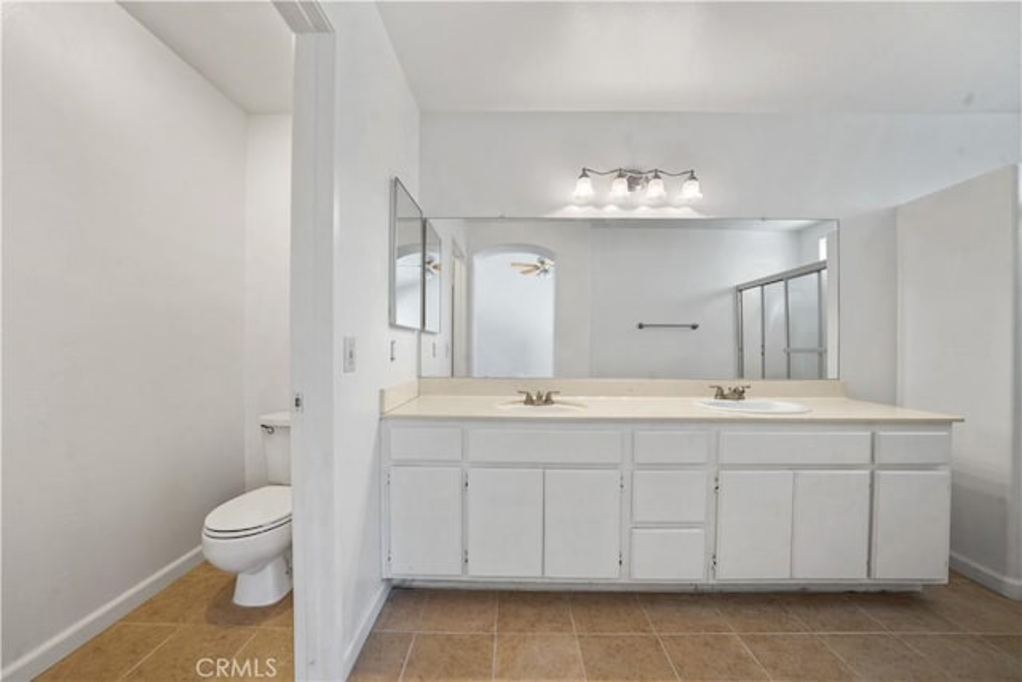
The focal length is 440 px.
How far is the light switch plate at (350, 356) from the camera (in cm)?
146.6
